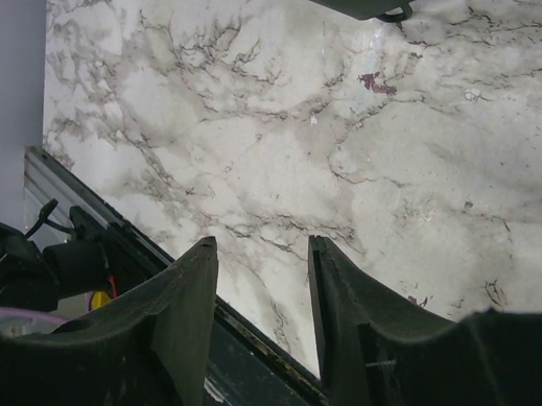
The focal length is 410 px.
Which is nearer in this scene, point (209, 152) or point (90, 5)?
point (209, 152)

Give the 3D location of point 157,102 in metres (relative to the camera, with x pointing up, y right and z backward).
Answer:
(0.097, -0.110, -0.397)

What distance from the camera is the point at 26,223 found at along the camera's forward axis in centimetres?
71.3

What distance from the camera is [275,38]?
0.29 metres

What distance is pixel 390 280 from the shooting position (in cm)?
24.9

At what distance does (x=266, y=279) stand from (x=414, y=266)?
124 millimetres

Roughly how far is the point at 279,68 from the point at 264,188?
0.290 ft

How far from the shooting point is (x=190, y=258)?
121 millimetres

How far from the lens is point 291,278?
1.001ft

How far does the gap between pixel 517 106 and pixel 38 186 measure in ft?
2.20

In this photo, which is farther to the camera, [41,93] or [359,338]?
[41,93]

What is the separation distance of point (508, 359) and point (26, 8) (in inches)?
28.67

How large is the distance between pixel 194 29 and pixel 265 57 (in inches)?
3.55

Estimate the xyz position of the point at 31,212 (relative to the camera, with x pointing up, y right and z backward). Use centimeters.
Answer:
(-1.6, -40.0, -69.0)

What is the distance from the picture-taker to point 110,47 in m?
0.45

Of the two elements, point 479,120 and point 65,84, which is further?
point 65,84

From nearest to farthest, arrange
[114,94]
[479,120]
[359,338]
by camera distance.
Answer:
[359,338], [479,120], [114,94]

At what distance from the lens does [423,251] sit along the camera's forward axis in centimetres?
23.2

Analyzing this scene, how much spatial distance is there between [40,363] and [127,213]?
0.44 meters

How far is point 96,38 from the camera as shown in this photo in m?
0.47

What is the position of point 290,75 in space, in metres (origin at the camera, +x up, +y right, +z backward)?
(0.088, 0.014, -0.281)

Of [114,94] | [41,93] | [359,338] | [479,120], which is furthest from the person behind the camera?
[41,93]

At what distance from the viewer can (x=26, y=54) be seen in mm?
609
